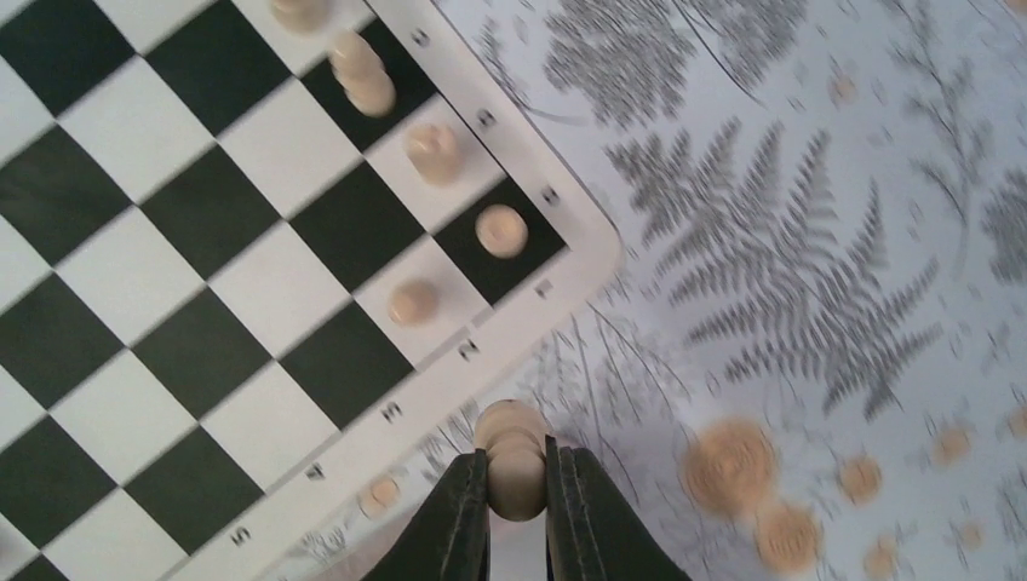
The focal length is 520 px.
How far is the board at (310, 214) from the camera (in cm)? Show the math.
Actual size ~ 18.4 cm
Opposite edges: (310, 35), (310, 528)
Size in the image = 528 - 35 = 493 px
Distance = focal length * actual size / size in the image = 520 * 18.4 / 493 = 19.4 cm
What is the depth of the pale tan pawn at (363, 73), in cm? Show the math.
Actual size ~ 1.5 cm
Opposite edges: (342, 86), (381, 62)
Size in the image = sqrt((381 - 342)**2 + (86 - 62)**2) = 46 px
Distance = focal length * actual size / size in the image = 520 * 1.5 / 46 = 17.0 cm
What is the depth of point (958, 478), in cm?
21.9
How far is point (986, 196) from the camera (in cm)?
21.3
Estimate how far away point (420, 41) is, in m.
0.191
